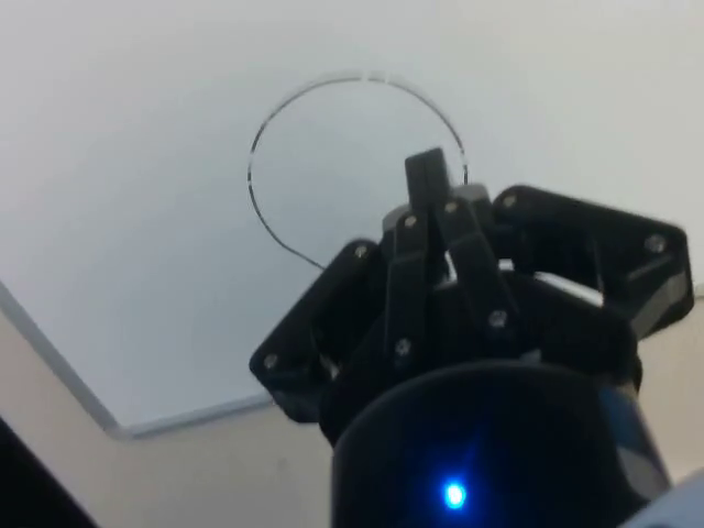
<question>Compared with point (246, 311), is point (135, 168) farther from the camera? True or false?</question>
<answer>false</answer>
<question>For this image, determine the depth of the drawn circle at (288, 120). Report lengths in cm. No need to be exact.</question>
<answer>about 44 centimetres</answer>
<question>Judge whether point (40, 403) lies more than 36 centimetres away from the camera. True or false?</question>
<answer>true</answer>
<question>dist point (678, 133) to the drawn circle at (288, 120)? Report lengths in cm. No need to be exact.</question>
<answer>about 26 centimetres</answer>
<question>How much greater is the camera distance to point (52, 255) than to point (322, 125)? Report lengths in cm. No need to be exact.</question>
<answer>about 7 centimetres</answer>
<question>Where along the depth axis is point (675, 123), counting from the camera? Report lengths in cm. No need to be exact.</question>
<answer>about 44 centimetres</answer>
